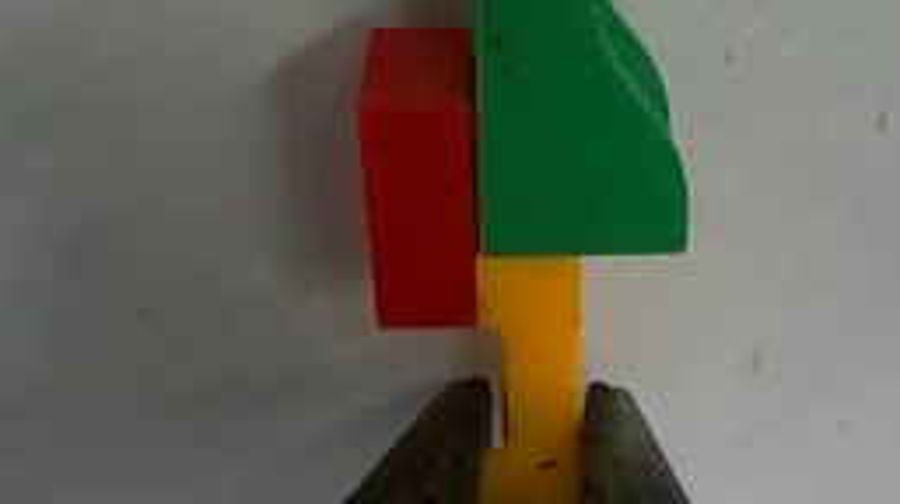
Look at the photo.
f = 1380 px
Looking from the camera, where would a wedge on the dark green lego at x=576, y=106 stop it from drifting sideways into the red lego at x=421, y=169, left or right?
left
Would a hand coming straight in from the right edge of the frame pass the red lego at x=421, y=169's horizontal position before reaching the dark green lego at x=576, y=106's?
no
